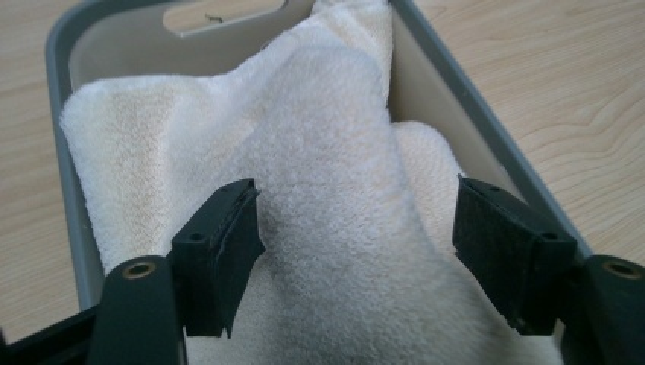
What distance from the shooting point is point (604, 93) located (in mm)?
282

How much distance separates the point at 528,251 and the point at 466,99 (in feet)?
0.393

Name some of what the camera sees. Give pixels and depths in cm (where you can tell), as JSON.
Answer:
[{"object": "towel", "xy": [327, 189]}, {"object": "basket", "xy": [487, 130], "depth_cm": 16.4}]

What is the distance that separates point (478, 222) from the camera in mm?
90

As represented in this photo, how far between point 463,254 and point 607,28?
1.171 feet

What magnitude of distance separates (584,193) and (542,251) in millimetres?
234

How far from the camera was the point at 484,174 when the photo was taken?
0.174m

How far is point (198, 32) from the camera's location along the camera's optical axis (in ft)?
0.727

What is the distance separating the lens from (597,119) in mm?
272

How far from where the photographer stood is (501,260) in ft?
0.260

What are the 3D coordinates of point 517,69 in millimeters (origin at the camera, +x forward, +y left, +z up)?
(290, -172, 100)

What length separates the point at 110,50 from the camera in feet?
0.652

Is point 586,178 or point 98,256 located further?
point 586,178

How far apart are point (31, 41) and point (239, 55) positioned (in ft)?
0.641

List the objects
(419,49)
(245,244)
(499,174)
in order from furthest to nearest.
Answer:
(419,49) > (499,174) > (245,244)

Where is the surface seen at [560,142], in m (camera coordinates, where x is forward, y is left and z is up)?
(0.262, -0.190, 0.033)

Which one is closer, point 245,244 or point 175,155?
point 245,244

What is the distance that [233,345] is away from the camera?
10.2cm
